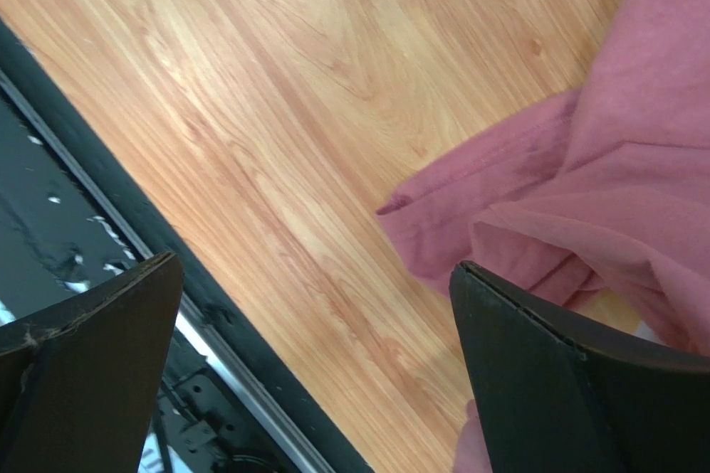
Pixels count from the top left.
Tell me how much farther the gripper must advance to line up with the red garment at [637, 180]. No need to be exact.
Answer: 3 inches
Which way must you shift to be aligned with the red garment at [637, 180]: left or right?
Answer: Right
